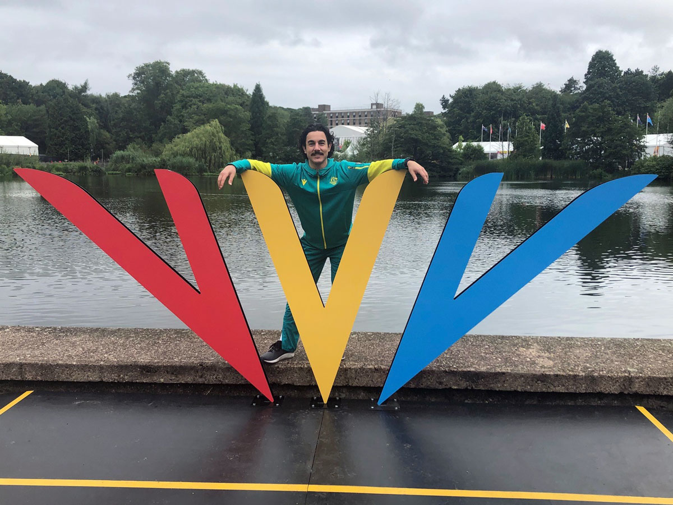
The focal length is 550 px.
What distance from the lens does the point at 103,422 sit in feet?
11.1

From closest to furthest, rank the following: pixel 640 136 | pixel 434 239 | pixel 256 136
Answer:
pixel 434 239 → pixel 640 136 → pixel 256 136

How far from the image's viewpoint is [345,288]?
149 inches

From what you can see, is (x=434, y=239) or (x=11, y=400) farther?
(x=434, y=239)

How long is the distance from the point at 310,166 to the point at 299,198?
0.24 meters

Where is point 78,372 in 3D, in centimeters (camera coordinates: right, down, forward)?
(-177, 82, 379)

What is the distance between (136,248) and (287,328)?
1171mm

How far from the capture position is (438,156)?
58.6 m

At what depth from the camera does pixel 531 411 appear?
3551 millimetres

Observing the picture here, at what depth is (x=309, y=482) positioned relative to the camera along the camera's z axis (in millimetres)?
2766

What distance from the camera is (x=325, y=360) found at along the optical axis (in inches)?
144

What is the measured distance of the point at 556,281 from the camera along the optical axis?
9992 mm

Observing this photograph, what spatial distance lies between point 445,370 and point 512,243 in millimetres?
10921

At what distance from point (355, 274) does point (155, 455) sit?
1663 mm

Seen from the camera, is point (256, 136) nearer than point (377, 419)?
No

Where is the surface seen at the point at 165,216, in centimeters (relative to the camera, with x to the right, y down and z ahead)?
(-585, -122, 1891)

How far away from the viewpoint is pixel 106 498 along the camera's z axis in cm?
261

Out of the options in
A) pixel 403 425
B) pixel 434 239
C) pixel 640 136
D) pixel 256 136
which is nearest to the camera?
pixel 403 425

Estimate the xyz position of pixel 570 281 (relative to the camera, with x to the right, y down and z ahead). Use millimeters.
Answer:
(4219, 531, 9945)

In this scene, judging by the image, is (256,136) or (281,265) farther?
(256,136)

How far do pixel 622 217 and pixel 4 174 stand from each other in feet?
156

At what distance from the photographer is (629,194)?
3551mm

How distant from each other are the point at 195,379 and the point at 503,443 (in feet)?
6.70
